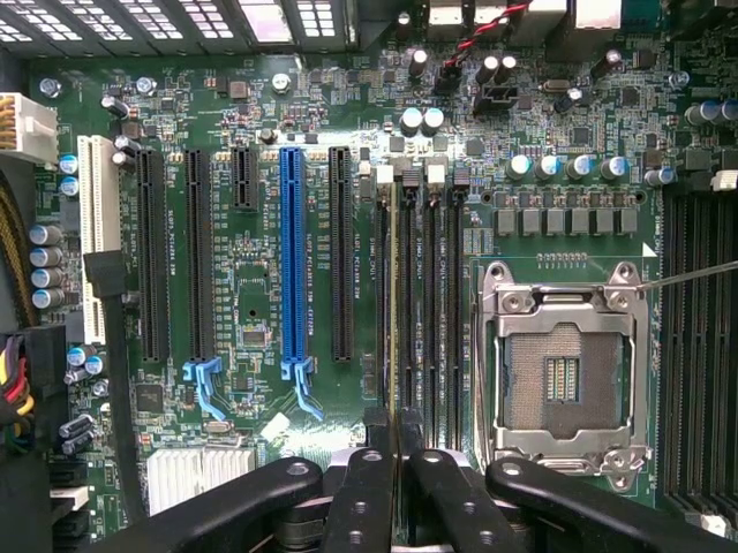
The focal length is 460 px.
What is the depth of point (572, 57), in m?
0.19
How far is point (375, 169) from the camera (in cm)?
19.6
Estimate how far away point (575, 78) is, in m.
0.19
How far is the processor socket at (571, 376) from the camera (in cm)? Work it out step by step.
Physical span ≈ 7.6 cm
Endpoints: (475, 376), (647, 376)
Span in the image = 647 − 475 = 172 px
Distance from the camera = focal length × physical span ÷ span in the image = 460 × 7.6 ÷ 172 = 20.3 cm
